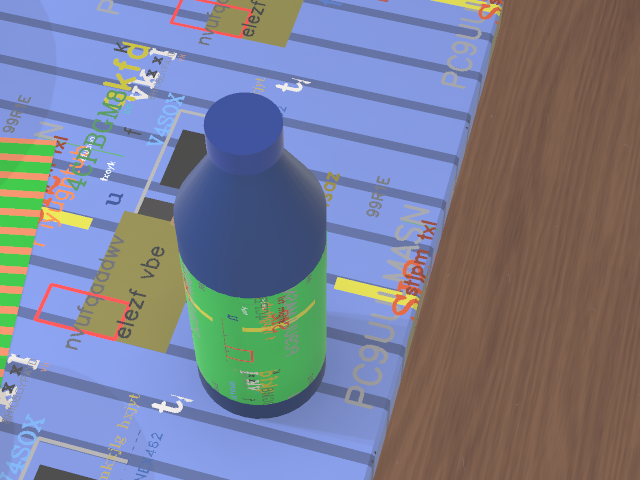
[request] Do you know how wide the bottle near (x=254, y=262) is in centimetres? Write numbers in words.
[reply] Six centimetres.
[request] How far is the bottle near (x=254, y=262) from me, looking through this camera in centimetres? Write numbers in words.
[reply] Fifty-four centimetres.
